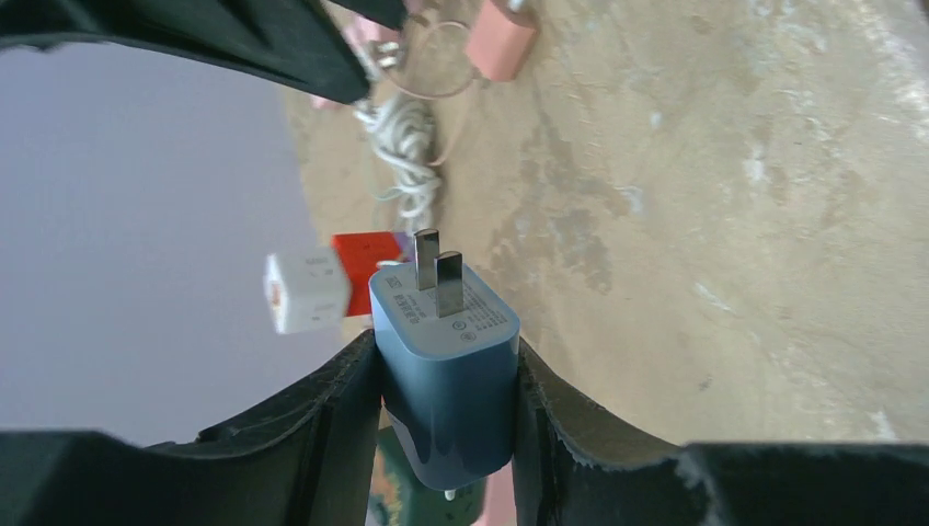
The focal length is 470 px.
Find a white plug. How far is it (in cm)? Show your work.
Location: (308, 285)
Edges: (266, 296), (350, 284)
Apparent size = √((350 - 266)² + (296 - 284)²) = 85 px
Real size ≈ 7.2 cm
Depth = focal length × real size / apparent size = 470 × 7.2 / 85 = 39.8 cm
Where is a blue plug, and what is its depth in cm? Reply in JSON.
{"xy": [446, 326], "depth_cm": 10.3}
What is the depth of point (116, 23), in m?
0.146
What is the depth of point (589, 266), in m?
0.316
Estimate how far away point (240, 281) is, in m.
0.681
